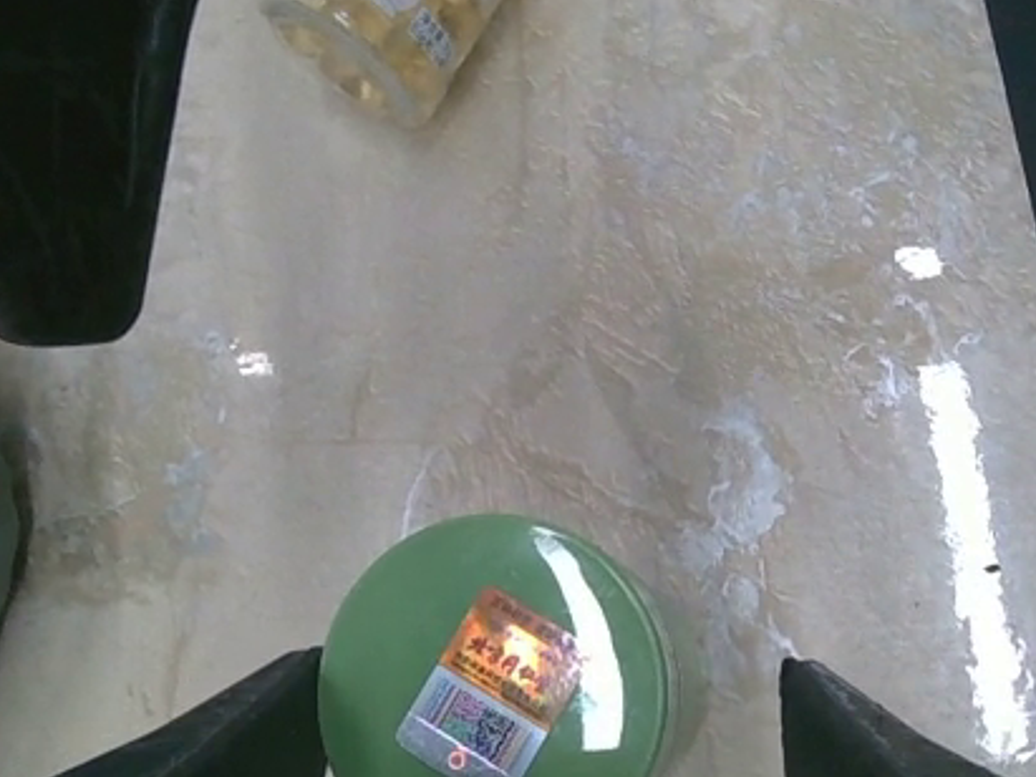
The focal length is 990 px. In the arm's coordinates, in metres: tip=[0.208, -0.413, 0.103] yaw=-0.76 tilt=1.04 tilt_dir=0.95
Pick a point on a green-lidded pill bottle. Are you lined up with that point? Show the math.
Green-lidded pill bottle: at (497, 695)
Where the gripper would land if lowered vertically: (554, 685)
Gap right in the picture ≈ -0.004 m
Gap up in the picture ≈ -0.002 m
Picture right, in the arm's axes = (cos(yaw), sin(yaw)) = (cos(-0.76), sin(-0.76)) = (0.725, -0.689)
Picture up, in the arm's axes = (-sin(yaw), cos(yaw)) = (0.689, 0.725)
Move = gap right * picture right + gap up * picture up = -0.004 * (0.725, -0.689) + (-0.002) * (0.689, 0.725) = (-0.004, 0.001) m
Goal = tip + move = (0.208, -0.413) + (-0.004, 0.001) = (0.204, -0.412) m
Distance to move = sqrt((-0.004)^2 + 0.001^2) = 0.004 m
Lined up (within 0.02 m)? 0.004 < 0.02, so yes
